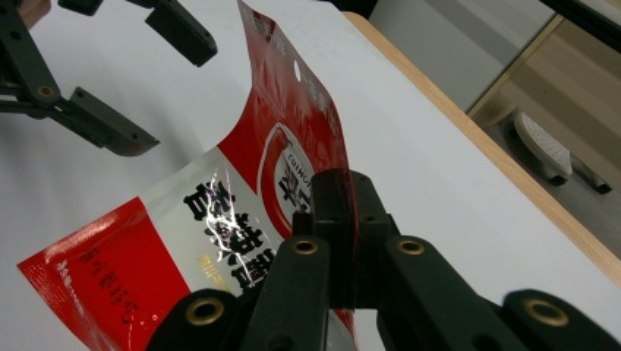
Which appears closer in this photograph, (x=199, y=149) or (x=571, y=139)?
(x=199, y=149)

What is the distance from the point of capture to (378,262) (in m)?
0.076

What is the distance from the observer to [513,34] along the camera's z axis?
117.6 cm

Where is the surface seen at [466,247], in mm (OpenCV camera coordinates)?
(141, 66, 286)

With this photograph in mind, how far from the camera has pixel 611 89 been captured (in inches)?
40.73

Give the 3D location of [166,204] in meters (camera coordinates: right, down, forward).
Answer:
(-0.088, 0.018, 0.194)

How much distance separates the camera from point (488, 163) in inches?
15.12

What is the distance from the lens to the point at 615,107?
1038mm

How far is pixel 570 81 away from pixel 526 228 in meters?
1.114

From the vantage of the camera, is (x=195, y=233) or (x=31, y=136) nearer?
(x=195, y=233)

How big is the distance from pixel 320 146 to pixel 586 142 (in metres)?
1.401

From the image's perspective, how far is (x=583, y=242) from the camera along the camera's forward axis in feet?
1.248

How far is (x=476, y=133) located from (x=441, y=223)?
226 millimetres

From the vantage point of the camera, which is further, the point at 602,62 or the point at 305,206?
the point at 602,62

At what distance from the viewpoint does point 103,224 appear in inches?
7.25

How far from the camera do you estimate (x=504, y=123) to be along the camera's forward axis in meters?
1.813

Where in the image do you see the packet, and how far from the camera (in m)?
(242, 198), 0.195 m

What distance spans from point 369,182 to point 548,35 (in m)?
1.395
